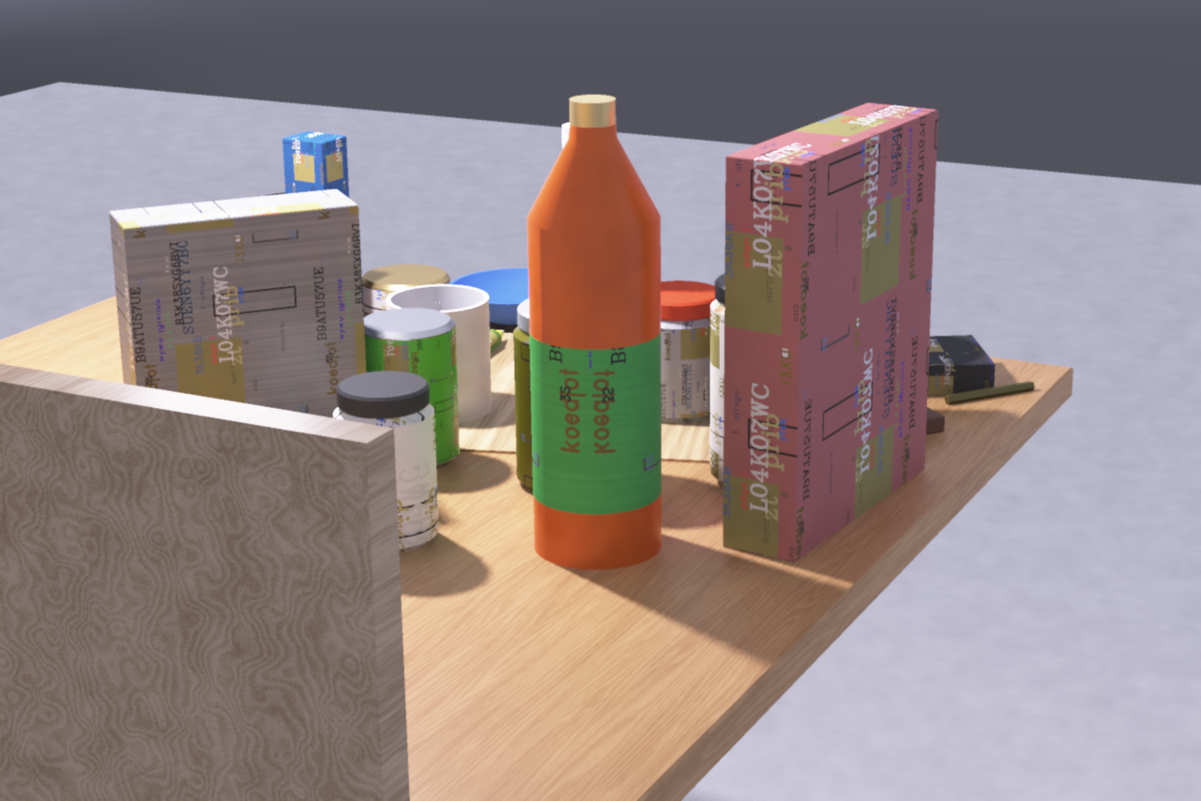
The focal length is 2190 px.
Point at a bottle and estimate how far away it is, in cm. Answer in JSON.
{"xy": [595, 352], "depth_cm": 142.5}
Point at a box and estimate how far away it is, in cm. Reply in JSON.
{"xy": [242, 298], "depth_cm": 156.3}
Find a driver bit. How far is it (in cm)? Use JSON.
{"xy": [989, 393], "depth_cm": 180.8}
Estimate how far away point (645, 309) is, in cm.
143.2
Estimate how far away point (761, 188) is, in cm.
141.6
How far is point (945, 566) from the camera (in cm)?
353.7
